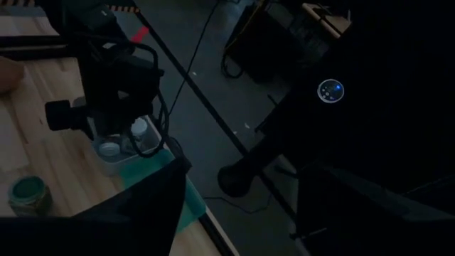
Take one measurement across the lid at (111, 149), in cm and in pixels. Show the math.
Physical span ≈ 4.1 cm
Edge pixels: (99, 149), (119, 149)
Span in pixels = 119 − 99 = 20 px
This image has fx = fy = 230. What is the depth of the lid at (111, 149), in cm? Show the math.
Distance from the camera = focal length × physical span ÷ span in pixels = 230 × 4.1 ÷ 20 = 47.1 cm
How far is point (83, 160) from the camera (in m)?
0.54
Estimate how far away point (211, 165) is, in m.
1.73
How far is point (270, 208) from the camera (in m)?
1.74
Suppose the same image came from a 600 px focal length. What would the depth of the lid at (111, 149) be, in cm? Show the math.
Distance from the camera = focal length × physical span ÷ span in pixels = 600 × 4.1 ÷ 20 = 123.0 cm
